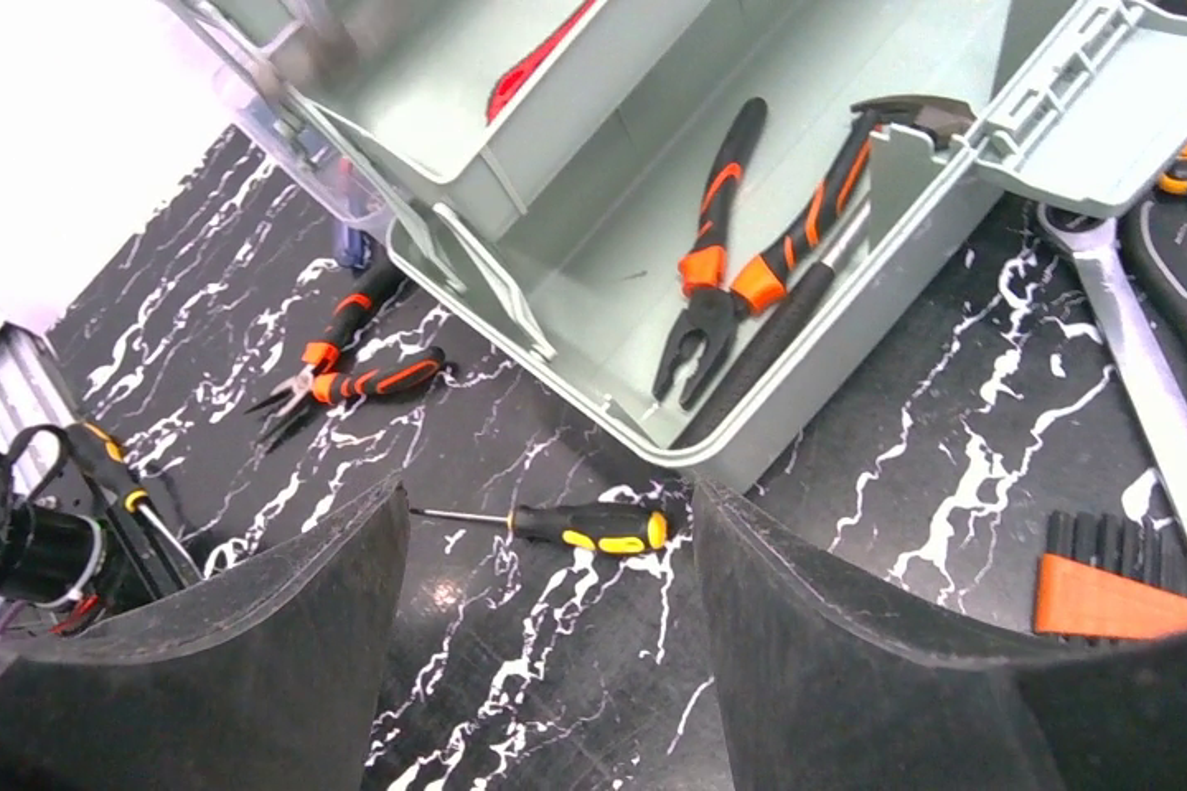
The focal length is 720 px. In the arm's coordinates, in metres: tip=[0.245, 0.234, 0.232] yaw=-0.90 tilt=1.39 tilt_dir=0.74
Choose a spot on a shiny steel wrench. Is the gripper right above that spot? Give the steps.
Shiny steel wrench: at (1082, 234)
Where the gripper would land: (731, 653)
Error right in the picture ~ 0.190 m
Error up in the picture ~ 0.171 m
Picture right, in the arm's axes = (cos(yaw), sin(yaw)) = (cos(-0.90), sin(-0.90)) = (0.622, -0.783)
Picture up, in the arm's axes = (-sin(yaw), cos(yaw)) = (0.783, 0.622)
Move = error right * picture right + error up * picture up = 0.190 * (0.622, -0.783) + 0.171 * (0.783, 0.622) = (0.252, -0.042) m
New position = tip + move = (0.245, 0.234) + (0.252, -0.042) = (0.497, 0.192) m
Length of the move = sqrt(0.252**2 + (-0.042)**2) = 0.255 m
Lined up (within 0.02 m)? 0.255 >= 0.02, so no
